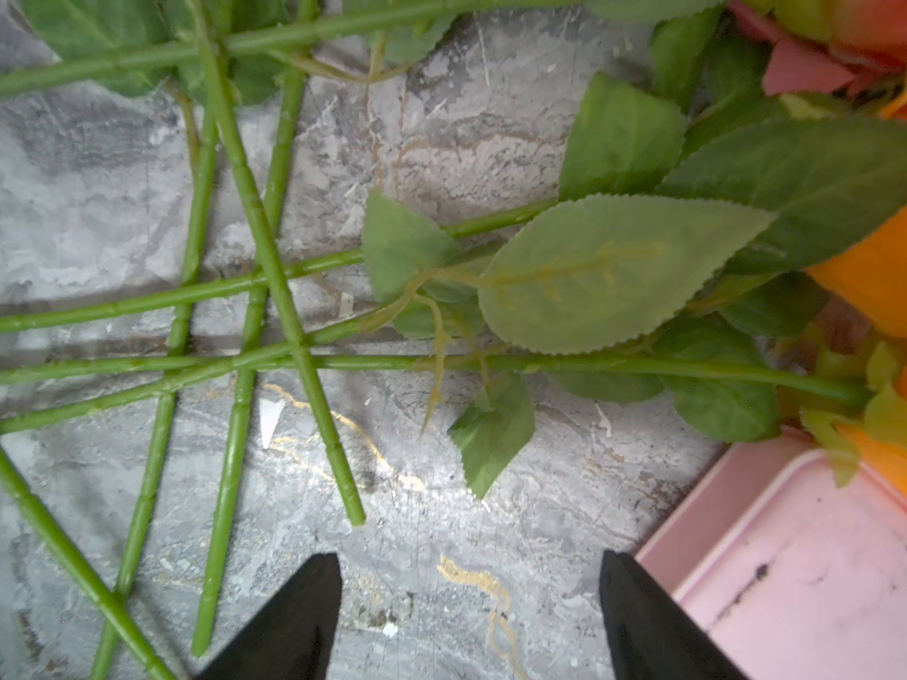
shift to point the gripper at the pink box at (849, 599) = 12 cm to the right, then 4 cm down
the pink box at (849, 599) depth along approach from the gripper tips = 2 cm
